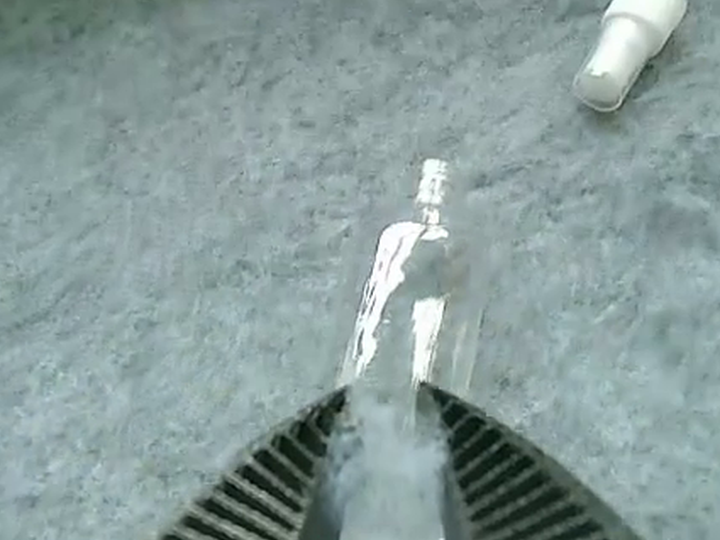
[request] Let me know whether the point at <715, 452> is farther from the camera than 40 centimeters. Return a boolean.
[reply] false
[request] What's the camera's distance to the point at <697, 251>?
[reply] 22.0 centimeters
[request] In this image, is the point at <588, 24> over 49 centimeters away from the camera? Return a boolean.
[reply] false
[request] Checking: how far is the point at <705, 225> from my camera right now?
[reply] 22.3 centimeters
